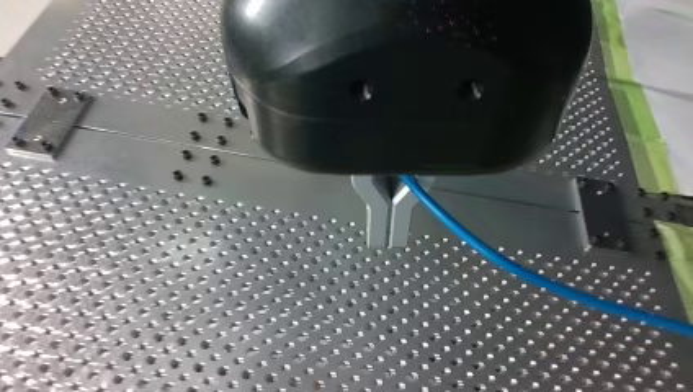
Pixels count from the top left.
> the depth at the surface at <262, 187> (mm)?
The surface at <262, 187> sits 535 mm from the camera.
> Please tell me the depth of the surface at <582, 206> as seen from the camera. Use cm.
Along the camera's viewing axis, the surface at <582, 206> is 56.9 cm out.
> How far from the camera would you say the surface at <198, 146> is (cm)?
The estimated depth of the surface at <198, 146> from the camera is 55.7 cm.
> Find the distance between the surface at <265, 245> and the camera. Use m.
The estimated depth of the surface at <265, 245> from the camera is 0.495 m.
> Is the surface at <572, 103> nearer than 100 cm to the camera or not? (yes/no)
Yes
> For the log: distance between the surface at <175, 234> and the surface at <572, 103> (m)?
Measured in 3D, the distance from the surface at <175, 234> to the surface at <572, 103> is 0.540 m.
